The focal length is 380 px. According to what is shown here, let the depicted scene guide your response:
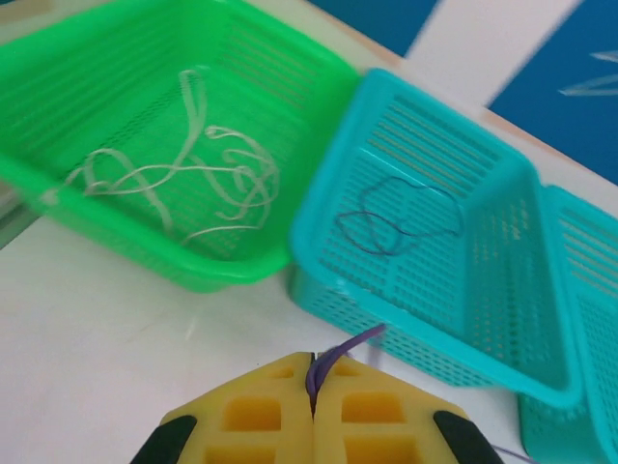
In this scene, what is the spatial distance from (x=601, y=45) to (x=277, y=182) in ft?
1.277

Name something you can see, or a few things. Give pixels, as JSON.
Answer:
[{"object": "whitish cable", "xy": [194, 164]}, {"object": "thin dark strand", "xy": [347, 344]}, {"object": "black cable", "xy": [396, 217]}]

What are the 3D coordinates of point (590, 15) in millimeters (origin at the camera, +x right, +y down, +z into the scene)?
(300, -230, 402)

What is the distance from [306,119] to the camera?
0.523 meters

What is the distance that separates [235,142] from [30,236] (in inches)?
9.03

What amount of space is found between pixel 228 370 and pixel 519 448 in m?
0.289

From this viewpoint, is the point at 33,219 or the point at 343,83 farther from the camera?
the point at 343,83

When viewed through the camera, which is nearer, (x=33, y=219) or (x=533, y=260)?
(x=33, y=219)

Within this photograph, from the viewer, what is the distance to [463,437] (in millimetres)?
57

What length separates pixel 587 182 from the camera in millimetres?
521

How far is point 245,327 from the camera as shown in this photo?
33.0 cm

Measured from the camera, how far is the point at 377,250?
438mm

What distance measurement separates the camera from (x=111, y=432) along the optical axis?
25.1cm

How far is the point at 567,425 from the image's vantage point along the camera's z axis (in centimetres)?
31.7

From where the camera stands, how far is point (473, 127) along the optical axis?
1.622 feet

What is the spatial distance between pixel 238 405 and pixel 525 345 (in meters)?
0.355

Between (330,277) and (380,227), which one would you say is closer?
(330,277)

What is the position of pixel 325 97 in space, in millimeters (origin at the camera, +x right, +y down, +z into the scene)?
(22, -177, 500)
